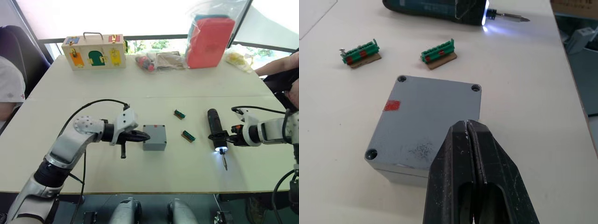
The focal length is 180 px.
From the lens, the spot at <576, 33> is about 112cm away.
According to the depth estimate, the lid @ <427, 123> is 13cm from the camera.
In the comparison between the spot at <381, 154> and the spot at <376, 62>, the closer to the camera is the spot at <381, 154>.
